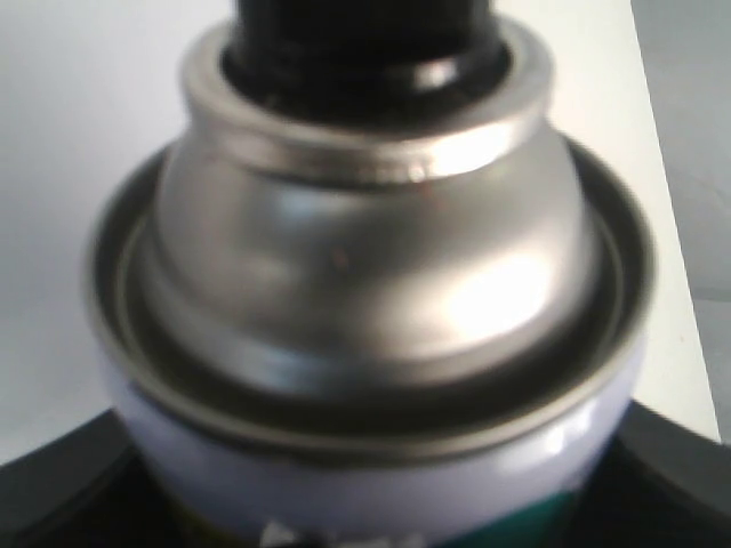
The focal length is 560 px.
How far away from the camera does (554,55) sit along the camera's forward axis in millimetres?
336

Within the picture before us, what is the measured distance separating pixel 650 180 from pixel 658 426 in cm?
41.0

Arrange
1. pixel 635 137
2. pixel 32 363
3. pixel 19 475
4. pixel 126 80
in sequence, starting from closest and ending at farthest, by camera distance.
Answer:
pixel 19 475, pixel 32 363, pixel 126 80, pixel 635 137

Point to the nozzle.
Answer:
[354,57]

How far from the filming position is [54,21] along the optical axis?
0.144 m

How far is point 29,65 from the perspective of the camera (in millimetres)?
139

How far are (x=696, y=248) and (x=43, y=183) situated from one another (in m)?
0.592

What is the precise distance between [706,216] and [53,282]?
580 mm

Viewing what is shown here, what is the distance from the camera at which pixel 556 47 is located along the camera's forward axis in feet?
1.113

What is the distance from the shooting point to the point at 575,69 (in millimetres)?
356

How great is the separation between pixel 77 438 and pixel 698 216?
0.605 metres

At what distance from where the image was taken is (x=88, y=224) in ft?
0.481

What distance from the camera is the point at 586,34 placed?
372 millimetres

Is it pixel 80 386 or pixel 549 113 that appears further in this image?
pixel 549 113

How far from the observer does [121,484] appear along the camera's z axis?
0.070m

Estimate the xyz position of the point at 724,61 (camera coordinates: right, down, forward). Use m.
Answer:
(0.314, -0.166, 0.494)

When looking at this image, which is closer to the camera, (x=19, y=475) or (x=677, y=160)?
(x=19, y=475)

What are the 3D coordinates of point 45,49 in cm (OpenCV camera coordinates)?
(-8.0, -5.0, 14.2)
